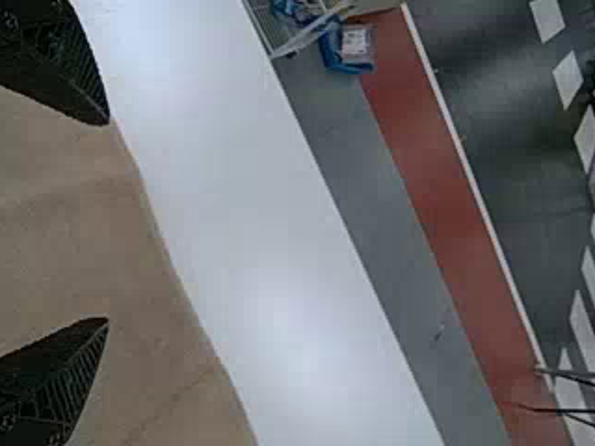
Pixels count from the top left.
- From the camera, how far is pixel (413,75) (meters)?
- Roughly 2.630 meters.
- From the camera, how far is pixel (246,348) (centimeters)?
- It's 37.9 centimeters away.
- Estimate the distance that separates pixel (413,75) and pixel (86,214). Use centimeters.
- Somewhere around 267.3 centimeters.
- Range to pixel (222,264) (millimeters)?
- Close to 376 millimeters.
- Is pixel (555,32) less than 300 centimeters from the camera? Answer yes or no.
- no
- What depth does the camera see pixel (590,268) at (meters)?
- The depth is 4.900 meters.
